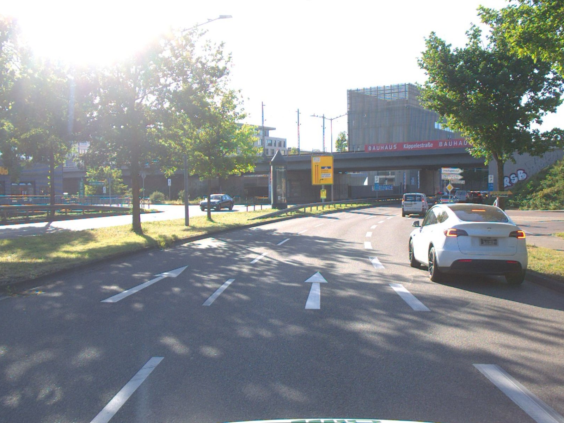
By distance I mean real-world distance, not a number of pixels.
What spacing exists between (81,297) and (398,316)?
5136 millimetres

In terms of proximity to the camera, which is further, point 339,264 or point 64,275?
point 339,264

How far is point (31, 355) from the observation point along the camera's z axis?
5.94 meters

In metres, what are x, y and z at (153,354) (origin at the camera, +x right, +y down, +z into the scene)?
(-1.34, 1.43, 6.03)

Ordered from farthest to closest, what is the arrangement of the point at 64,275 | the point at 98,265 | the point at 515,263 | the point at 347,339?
the point at 98,265, the point at 64,275, the point at 515,263, the point at 347,339

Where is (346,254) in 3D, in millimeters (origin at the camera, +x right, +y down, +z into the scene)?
(2065, 1300, 18064)

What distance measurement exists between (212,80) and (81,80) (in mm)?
6133

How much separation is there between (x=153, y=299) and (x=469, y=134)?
13917 mm

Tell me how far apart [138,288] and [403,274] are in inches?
238

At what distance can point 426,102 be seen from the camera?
869 inches

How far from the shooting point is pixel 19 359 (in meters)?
5.78

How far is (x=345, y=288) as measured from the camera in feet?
35.3

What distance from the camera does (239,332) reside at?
706cm

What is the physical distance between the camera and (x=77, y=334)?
6.84 m

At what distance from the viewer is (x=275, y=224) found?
3509 cm

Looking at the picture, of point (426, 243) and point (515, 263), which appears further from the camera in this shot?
point (426, 243)

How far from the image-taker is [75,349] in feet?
20.2

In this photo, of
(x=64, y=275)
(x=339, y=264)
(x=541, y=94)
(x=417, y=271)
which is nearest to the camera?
(x=64, y=275)

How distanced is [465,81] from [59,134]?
1395 cm

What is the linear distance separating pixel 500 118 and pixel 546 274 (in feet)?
25.6

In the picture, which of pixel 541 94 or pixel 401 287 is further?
pixel 541 94

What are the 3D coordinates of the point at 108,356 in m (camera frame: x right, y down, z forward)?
(-1.77, 1.42, 5.92)

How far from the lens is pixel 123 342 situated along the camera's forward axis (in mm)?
6516
